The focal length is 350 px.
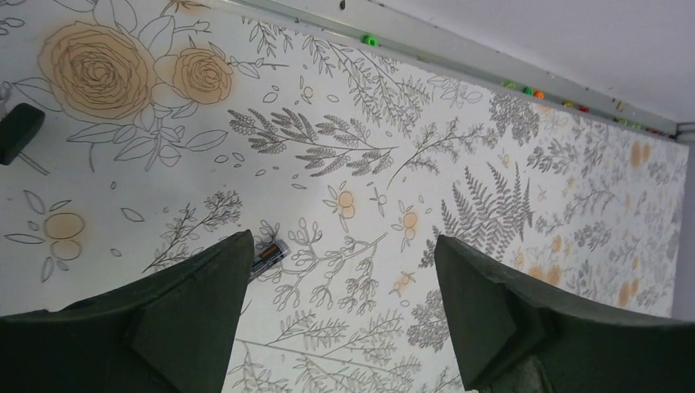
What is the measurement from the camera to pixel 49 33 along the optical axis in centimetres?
13.6

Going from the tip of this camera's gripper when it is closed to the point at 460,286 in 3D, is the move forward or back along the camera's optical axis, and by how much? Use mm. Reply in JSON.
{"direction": "back", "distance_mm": 30}

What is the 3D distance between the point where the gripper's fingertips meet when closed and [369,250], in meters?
0.087

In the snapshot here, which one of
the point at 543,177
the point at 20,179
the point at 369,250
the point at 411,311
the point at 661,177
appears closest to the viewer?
the point at 20,179

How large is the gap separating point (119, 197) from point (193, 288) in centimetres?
8.6

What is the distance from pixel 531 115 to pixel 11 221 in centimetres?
37.1

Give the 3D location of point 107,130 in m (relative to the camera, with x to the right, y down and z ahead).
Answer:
(-0.103, -0.030, 0.149)

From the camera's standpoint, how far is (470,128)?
0.283 meters

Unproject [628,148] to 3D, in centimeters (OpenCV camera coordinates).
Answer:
(37.9, -7.0, 47.3)

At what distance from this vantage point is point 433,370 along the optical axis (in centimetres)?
28.1

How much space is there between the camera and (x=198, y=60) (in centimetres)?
16.7

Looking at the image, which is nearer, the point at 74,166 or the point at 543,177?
the point at 74,166

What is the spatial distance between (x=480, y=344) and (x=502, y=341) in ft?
0.049

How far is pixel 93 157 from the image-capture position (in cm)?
14.7

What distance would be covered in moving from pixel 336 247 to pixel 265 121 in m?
0.086

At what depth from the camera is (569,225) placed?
0.393 metres

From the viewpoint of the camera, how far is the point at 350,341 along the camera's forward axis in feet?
0.757

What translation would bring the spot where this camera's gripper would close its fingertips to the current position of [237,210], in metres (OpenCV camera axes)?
(-0.056, -0.014, 0.034)

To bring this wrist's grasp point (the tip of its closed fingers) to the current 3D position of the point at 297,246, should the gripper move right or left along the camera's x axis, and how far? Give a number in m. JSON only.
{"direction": "left", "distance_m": 0.028}

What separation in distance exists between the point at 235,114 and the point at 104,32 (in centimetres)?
6.1

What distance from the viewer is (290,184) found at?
0.651ft

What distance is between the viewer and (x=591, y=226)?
16.77 inches

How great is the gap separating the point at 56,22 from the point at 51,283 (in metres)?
0.104

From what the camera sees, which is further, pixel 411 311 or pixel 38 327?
pixel 411 311

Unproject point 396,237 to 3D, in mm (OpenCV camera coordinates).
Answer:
(33, 26, 247)

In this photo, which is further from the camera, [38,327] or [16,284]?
[16,284]

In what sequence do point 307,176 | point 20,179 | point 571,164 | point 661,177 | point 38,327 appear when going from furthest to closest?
point 661,177 → point 571,164 → point 307,176 → point 20,179 → point 38,327
